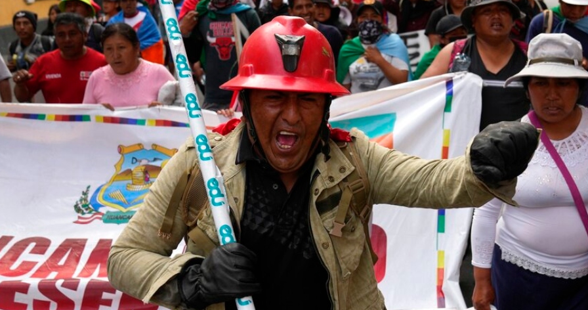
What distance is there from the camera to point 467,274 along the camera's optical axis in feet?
15.9

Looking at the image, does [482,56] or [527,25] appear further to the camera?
[527,25]

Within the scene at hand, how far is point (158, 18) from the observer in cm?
1369

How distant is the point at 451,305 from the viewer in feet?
12.5

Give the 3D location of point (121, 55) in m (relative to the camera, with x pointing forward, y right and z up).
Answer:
(4.88, -1.20, 0.69)

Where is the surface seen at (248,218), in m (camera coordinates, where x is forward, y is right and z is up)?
(2.07, -0.13, -0.19)

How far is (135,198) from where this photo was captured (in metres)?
4.49

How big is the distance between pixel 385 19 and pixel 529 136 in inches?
269

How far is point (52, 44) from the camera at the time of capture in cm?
726

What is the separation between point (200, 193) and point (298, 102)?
1.30ft

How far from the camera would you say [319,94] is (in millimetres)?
2099

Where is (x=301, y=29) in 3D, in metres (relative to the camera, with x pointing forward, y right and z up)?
(2.08, 0.02, 0.38)

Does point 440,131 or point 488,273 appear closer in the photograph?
point 488,273

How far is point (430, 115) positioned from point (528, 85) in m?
1.24

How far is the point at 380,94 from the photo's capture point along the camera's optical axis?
4432mm

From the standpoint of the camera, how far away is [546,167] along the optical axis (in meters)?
2.88

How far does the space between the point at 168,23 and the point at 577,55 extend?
184 centimetres

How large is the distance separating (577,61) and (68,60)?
13.1 ft

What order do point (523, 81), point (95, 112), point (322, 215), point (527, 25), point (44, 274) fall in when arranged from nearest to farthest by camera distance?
point (322, 215), point (523, 81), point (44, 274), point (95, 112), point (527, 25)

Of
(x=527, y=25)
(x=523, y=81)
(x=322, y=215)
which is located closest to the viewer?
(x=322, y=215)

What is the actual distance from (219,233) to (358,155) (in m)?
0.50

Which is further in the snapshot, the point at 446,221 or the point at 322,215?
the point at 446,221

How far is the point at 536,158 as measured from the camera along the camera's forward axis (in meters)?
2.93
